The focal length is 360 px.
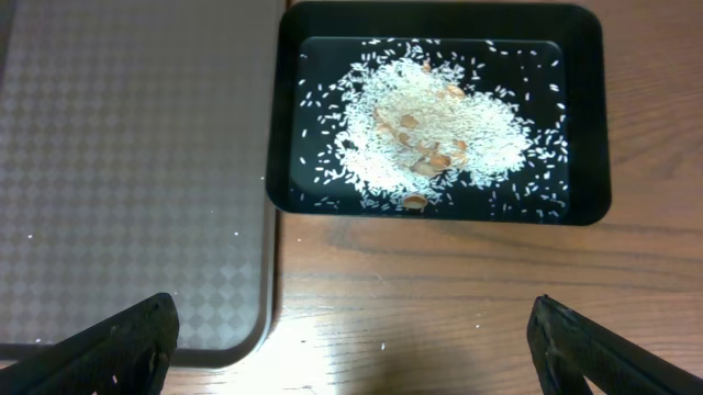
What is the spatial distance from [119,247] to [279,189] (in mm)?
161

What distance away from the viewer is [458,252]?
312 millimetres

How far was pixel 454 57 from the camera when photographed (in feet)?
1.092

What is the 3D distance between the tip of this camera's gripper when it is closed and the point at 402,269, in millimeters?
225

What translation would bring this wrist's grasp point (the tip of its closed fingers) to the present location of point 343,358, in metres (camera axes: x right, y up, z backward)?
(-0.004, -0.105, -0.211)

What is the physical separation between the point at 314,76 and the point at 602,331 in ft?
1.025

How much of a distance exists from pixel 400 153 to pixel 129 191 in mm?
255

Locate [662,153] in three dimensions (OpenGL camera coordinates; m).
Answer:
(0.281, 0.038, -0.315)

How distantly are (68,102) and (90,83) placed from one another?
2.8 centimetres

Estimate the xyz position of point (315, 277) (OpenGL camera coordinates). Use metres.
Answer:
(-0.029, -0.072, -0.315)

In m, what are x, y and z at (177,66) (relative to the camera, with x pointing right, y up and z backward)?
(-0.167, 0.127, -0.347)

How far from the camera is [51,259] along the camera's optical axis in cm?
32.7

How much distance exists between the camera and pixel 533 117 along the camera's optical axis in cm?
32.1

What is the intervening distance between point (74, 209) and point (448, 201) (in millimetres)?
347

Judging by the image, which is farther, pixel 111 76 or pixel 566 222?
pixel 111 76

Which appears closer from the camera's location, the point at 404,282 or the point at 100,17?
the point at 404,282

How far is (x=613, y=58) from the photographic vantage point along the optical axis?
329mm

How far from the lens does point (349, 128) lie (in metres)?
0.328

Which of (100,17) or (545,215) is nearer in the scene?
(545,215)

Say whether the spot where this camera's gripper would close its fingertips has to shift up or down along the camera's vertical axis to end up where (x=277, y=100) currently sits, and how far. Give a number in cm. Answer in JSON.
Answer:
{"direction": "up", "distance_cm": 11.7}

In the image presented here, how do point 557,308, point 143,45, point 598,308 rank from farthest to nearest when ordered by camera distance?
point 143,45 > point 598,308 > point 557,308

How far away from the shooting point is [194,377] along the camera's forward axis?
308mm

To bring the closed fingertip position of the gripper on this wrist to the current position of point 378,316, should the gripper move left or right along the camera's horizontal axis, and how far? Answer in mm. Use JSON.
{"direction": "right", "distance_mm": 26}

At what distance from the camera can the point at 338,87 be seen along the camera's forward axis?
33.5 centimetres

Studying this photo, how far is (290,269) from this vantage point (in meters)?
0.317

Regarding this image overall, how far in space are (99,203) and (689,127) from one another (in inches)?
21.41

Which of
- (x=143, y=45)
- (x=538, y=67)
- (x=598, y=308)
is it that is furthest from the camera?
(x=143, y=45)
